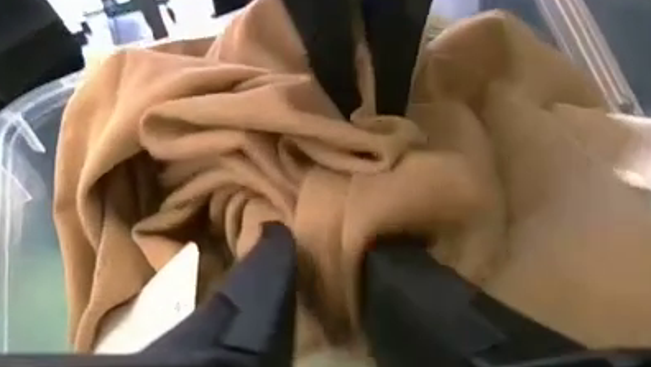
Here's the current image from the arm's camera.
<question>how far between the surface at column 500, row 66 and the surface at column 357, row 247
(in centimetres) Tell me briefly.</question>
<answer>Approximately 6.9 cm.</answer>
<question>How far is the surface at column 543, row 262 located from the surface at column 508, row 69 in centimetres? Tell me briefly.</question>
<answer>Estimated: 5.2 cm.</answer>
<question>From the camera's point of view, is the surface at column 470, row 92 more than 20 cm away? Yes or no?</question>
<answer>No</answer>
